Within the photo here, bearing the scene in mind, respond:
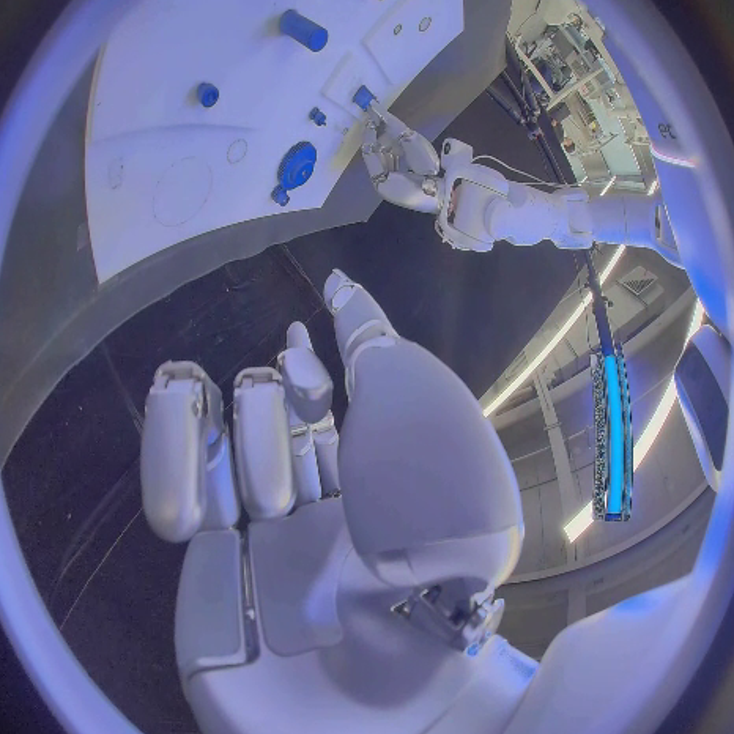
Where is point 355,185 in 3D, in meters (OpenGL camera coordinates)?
(-0.026, 0.353, -0.447)

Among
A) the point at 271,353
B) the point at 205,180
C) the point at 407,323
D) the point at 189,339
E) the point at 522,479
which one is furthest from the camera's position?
the point at 522,479

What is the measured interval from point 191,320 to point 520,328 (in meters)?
1.515

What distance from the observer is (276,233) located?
1.151ft

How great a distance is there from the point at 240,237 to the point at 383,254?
0.727 metres

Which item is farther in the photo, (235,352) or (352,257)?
(352,257)

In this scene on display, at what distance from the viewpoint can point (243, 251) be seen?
0.299 m

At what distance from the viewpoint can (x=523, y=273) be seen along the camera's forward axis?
0.908 metres

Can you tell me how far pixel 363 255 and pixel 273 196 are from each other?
2.286 feet

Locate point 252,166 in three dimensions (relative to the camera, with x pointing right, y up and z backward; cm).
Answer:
(-13.0, 18.8, -18.4)

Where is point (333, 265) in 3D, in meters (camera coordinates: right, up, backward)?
(-0.149, 0.363, -0.903)

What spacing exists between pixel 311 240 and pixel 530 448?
2804 mm

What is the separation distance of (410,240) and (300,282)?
1.659ft

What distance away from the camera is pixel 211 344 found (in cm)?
60.6

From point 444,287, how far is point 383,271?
29.7 centimetres

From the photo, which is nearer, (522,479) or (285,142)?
(285,142)

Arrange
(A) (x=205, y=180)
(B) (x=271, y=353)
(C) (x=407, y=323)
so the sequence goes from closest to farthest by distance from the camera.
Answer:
(A) (x=205, y=180)
(B) (x=271, y=353)
(C) (x=407, y=323)

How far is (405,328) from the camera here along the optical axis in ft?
3.338

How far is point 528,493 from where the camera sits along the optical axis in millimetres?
1844

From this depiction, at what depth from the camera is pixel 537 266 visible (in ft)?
2.930

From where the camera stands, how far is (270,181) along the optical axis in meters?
0.228

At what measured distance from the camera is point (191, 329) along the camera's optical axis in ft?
1.766

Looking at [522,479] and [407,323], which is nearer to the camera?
[407,323]
